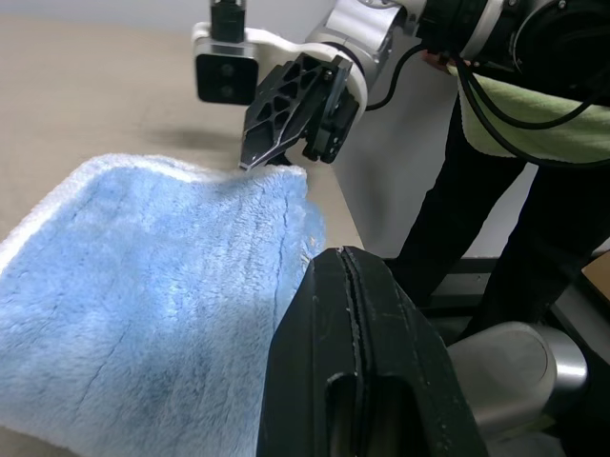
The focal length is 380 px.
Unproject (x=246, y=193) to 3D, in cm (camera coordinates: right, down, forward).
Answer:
(-3.2, -2.0, 20.5)

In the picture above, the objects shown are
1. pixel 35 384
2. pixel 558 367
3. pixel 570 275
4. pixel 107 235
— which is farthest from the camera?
pixel 570 275

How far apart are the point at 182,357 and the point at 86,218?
96 mm

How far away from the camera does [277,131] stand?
0.20 meters

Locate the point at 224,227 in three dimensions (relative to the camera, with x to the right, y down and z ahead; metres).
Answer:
(-0.039, -0.001, 0.184)

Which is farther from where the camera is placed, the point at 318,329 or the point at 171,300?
the point at 171,300

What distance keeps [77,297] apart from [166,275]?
33 mm

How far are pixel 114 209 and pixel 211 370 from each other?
0.11 meters

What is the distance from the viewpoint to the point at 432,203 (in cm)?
85.9

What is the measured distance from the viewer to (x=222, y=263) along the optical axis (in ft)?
0.55

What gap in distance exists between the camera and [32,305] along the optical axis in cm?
13.7

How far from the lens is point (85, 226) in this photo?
0.18 metres

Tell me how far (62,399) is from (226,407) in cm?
5.2

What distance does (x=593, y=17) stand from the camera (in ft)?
0.80

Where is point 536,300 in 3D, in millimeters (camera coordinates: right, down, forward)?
(509, 156, 822)

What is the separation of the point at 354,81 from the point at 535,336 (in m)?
0.27

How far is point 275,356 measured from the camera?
0.211 feet

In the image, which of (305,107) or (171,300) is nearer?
(171,300)

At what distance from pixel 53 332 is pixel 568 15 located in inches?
13.45

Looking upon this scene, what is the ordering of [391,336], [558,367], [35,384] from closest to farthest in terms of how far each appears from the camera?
[391,336] < [35,384] < [558,367]

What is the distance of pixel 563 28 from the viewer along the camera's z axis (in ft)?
0.84

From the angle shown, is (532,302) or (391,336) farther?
(532,302)

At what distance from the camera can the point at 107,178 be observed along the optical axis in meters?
0.21
